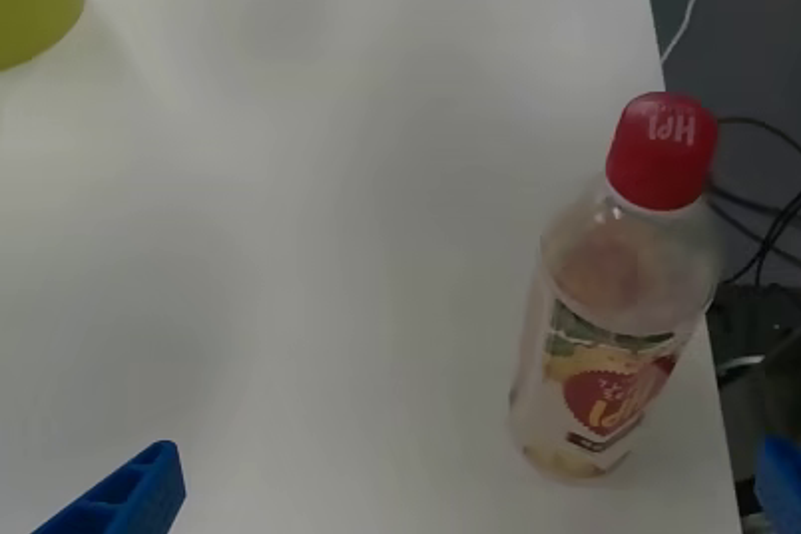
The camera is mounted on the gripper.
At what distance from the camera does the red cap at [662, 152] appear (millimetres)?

That's 230 millimetres.

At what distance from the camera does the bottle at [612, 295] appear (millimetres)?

That's 265 millimetres.

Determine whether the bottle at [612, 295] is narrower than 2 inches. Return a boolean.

False

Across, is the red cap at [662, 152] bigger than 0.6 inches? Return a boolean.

True

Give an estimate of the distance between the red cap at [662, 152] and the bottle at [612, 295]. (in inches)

Straight line: 2.3 inches.

